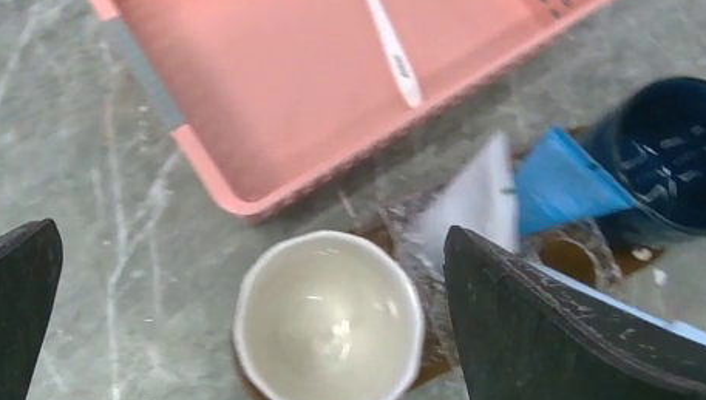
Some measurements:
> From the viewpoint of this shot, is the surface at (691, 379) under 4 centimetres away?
No.
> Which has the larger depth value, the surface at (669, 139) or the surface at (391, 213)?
The surface at (669, 139).
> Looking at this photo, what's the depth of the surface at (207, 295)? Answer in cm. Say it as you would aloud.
Forty-two centimetres.
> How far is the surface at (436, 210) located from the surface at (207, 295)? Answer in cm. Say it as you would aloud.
Seventeen centimetres.
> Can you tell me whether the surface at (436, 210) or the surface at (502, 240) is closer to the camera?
The surface at (502, 240).
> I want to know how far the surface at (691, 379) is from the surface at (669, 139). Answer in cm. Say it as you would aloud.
Thirty-nine centimetres.
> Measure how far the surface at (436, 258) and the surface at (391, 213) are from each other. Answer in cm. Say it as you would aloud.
Three centimetres.
